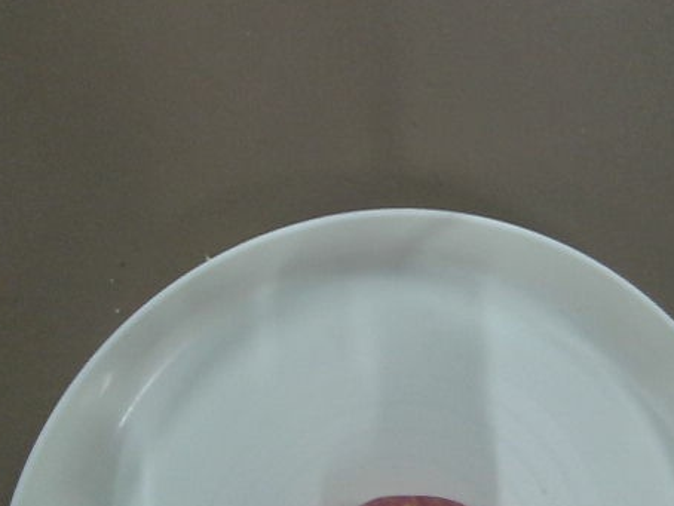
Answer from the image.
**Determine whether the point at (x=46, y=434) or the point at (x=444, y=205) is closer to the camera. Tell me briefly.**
The point at (x=46, y=434) is nearer the lens.

